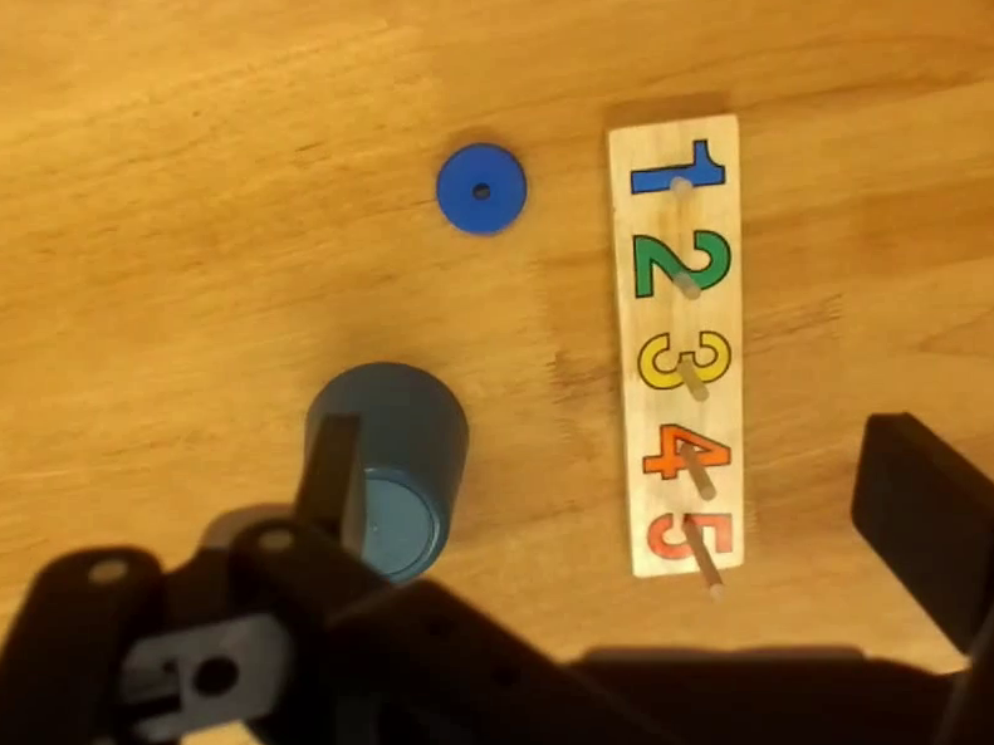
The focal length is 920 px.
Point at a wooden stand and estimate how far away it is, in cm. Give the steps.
Pixel: (675, 315)
Edge pixels: (620, 352), (743, 349)
Size in pixels = √((743 - 620)² + (352 - 349)²) = 123 px
Physical size ≈ 5.6 cm
Distance from the camera = focal length · physical size / size in pixels = 920 · 5.6 / 123 = 41.9 cm
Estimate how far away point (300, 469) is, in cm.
44.2
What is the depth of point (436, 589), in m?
0.10
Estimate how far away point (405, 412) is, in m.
0.39
